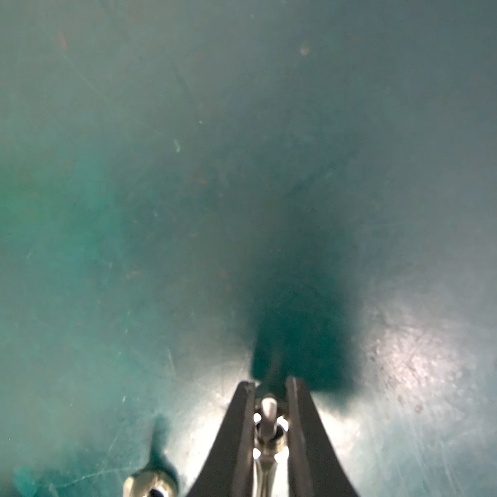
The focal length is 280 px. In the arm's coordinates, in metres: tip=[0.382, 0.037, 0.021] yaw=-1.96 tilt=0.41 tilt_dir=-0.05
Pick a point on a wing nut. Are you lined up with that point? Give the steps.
Wing nut: at (268, 415)
Where the gripper would land: (265, 407)
Error right in the picture ≈ 0.001 m
Error up in the picture ≈ -0.001 m
Picture right, in the arm's axes = (cos(yaw), sin(yaw)) = (cos(-1.96), sin(-1.96)) = (-0.379, -0.925)
Picture up, in the arm's axes = (-sin(yaw), cos(yaw)) = (0.925, -0.379)
Move = error right × picture right + error up × picture up = 0.001 × (-0.379, -0.925) + (-0.001) × (0.925, -0.379) = (-0.001, -0.001) m
Goal = tip + move = (0.382, 0.037) + (-0.001, -0.001) = (0.381, 0.036) m
Distance to move = √((-0.001)² + (-0.001)²) = 0.001 m
Lined up (within 0.02 m)? 0.001 < 0.02, so yes
